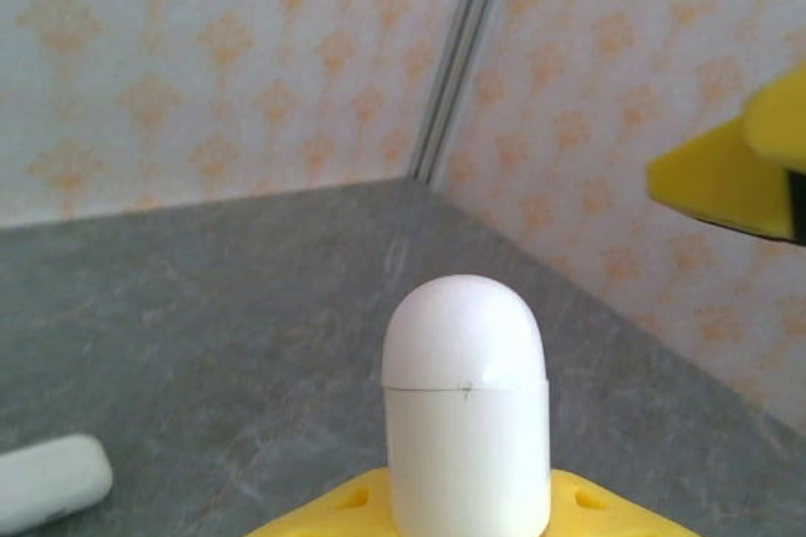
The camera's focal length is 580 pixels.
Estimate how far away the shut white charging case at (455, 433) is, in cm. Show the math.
Physical span ≈ 2.0 cm
Edge pixels: (386, 439), (549, 427)
Apparent span = √((549 - 386)² + (439 - 427)²) = 163 px
Depth = focal length × physical span / apparent span = 580 × 2.0 / 163 = 7.1 cm
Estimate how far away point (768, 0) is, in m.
0.60
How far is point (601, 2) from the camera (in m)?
0.70
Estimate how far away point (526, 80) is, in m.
0.78
